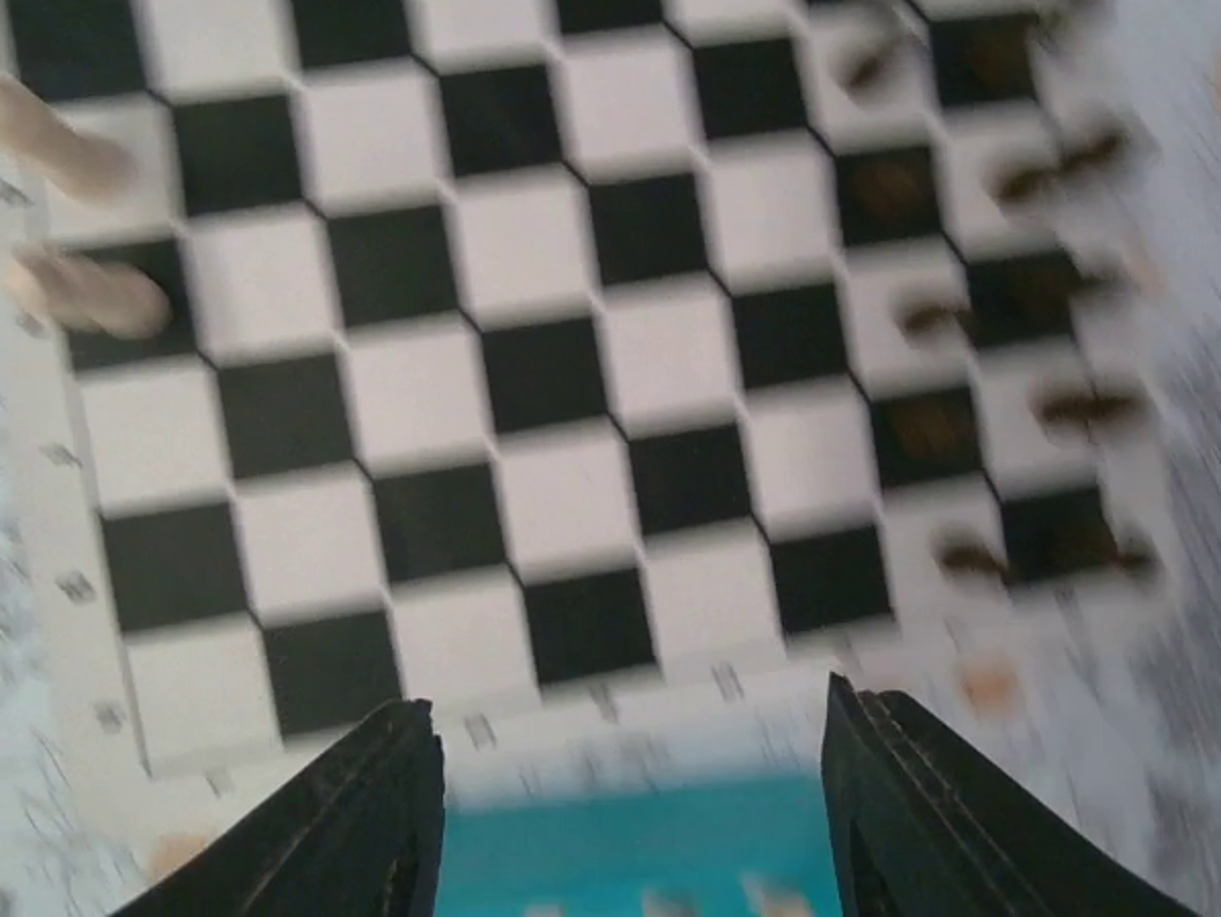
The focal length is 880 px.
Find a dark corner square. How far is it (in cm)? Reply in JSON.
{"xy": [74, 29], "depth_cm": 23.9}
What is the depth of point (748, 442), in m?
0.262
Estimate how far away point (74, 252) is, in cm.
24.0
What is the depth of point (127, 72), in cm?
24.1
